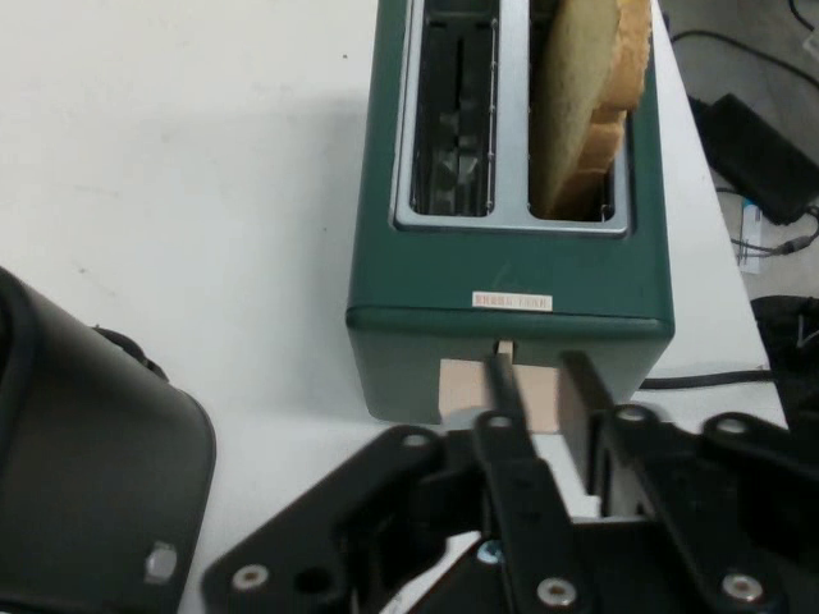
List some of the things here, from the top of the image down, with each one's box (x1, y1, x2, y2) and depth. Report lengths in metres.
- bread slice: [530, 0, 651, 220]; 0.311 m
- green toaster: [346, 0, 674, 423]; 0.303 m
- black power adapter: [691, 95, 819, 224]; 1.110 m

